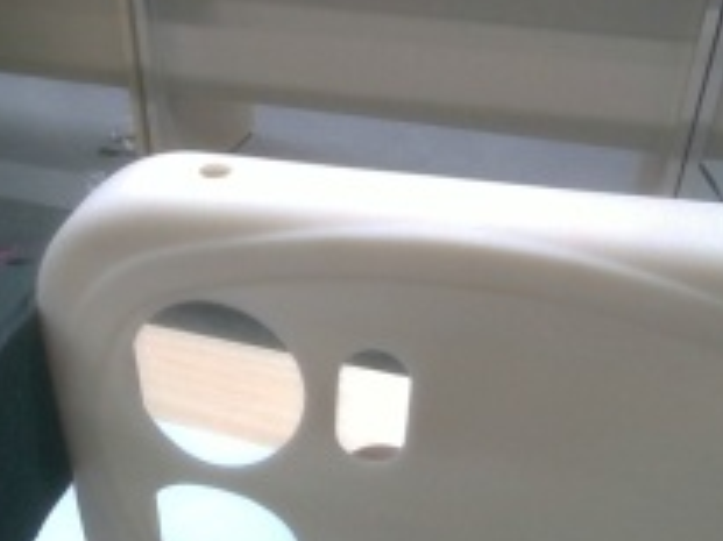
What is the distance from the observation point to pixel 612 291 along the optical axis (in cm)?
6.6

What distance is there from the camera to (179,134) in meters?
1.844

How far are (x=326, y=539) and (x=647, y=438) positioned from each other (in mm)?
34

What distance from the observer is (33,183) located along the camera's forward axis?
2063mm

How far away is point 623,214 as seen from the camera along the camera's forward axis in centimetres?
6.9

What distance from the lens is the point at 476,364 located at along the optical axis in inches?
2.76

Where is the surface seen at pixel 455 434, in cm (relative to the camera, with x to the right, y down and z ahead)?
(0.9, 1.5, 7.3)

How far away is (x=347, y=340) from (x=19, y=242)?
1918 millimetres

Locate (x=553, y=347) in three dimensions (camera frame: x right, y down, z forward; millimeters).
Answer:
(17, 7, 68)

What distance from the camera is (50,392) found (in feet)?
0.266

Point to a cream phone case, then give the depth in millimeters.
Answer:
[473, 413], 72 millimeters

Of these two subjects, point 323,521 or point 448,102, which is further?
point 448,102

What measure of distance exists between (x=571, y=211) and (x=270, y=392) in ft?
1.339

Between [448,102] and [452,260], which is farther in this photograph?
[448,102]

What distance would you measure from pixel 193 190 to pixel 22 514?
0.037 m

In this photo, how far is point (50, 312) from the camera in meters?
0.077

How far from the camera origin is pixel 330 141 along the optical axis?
7.256ft

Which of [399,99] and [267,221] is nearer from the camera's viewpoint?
[267,221]
